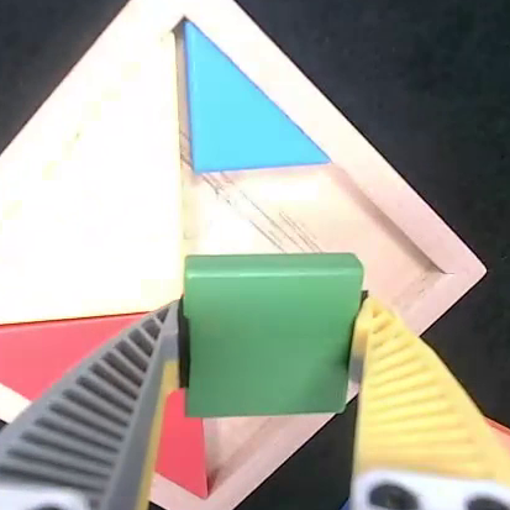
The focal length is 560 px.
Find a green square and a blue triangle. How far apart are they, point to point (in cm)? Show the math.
Green square: pixel (271, 315), depth ≈ 12.4 cm
Blue triangle: pixel (229, 110), depth ≈ 14.2 cm
Difference in the image plane ≈ 5.0 cm
Depth difference = 14.2 - 12.4 = 1.8 cm
Total distance = sqrt(difference in the image plane^2 + depth difference^2) = sqrt(5.0^2 + 1.8^2) = 5.3 cm
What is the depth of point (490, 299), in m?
0.18
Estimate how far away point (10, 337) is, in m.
0.15
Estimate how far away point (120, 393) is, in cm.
9.8
